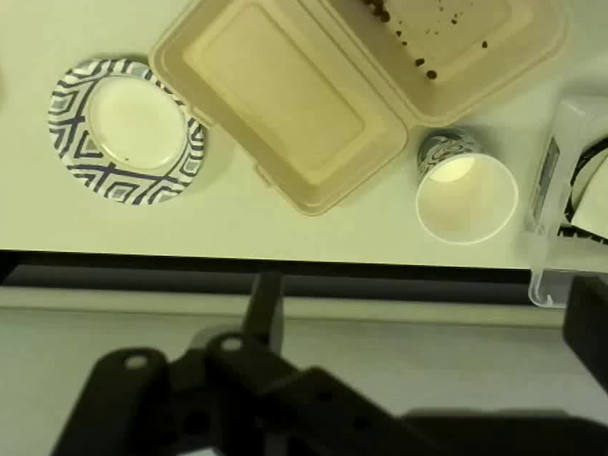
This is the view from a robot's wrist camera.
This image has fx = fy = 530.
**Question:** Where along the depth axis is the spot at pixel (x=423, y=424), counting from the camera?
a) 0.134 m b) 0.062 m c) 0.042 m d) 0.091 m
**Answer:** d)

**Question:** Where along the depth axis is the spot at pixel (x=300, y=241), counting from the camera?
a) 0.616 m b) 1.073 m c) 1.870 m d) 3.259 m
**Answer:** a)

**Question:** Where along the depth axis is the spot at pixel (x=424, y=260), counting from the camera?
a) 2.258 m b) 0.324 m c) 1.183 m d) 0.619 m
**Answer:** d)

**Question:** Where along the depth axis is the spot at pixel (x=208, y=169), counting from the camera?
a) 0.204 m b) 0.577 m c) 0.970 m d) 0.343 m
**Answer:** b)

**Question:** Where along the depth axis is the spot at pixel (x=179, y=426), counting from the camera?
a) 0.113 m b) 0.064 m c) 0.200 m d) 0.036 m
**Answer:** a)

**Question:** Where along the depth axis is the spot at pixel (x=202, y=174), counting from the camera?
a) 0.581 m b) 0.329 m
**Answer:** a)

